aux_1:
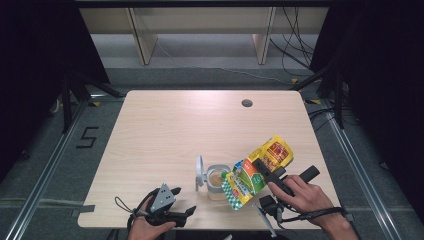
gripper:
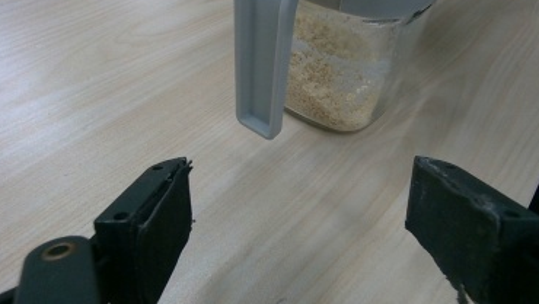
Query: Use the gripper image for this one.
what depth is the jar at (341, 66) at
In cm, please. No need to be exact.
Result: 14 cm.
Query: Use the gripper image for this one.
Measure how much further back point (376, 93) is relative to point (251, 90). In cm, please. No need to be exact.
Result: 2 cm.
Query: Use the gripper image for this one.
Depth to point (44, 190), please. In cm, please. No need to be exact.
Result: 15 cm.
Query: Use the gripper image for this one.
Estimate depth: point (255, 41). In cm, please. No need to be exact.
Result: 12 cm.
